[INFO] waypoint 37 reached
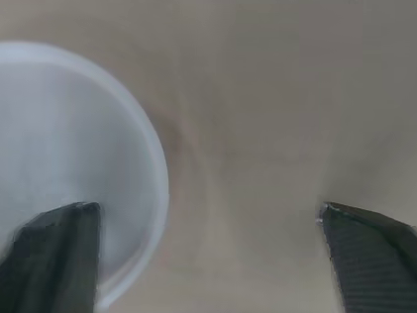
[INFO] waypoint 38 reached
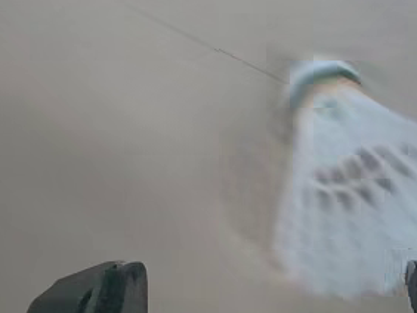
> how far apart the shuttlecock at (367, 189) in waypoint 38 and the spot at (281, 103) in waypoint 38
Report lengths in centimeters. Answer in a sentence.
The Euclidean distance from the shuttlecock at (367, 189) in waypoint 38 to the spot at (281, 103) in waypoint 38 measures 4.4 cm.
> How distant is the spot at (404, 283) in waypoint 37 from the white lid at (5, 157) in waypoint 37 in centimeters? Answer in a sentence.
Between the white lid at (5, 157) in waypoint 37 and the spot at (404, 283) in waypoint 37, the distance is 8.8 cm.
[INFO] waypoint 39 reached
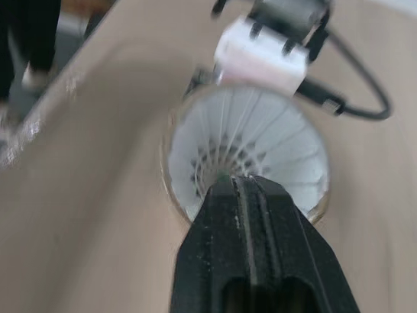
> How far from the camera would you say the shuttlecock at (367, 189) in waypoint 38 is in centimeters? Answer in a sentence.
The depth of the shuttlecock at (367, 189) in waypoint 38 is 20.2 cm.
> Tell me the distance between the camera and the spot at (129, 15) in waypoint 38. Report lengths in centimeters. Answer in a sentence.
The estimated depth of the spot at (129, 15) in waypoint 38 from the camera is 22.1 cm.
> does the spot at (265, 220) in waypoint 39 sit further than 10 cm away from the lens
no
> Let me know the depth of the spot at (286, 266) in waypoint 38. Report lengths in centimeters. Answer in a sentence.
From where the picture was taken, the spot at (286, 266) in waypoint 38 is about 17.4 cm away.
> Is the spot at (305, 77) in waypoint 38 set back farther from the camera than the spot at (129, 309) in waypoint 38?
yes
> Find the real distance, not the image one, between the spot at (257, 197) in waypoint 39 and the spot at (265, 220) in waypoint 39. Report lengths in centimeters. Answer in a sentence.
The spot at (257, 197) in waypoint 39 and the spot at (265, 220) in waypoint 39 are 0.8 cm apart.
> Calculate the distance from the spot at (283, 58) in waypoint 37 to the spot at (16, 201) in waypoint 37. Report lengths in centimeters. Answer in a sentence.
The Euclidean distance from the spot at (283, 58) in waypoint 37 to the spot at (16, 201) in waypoint 37 measures 7.5 cm.
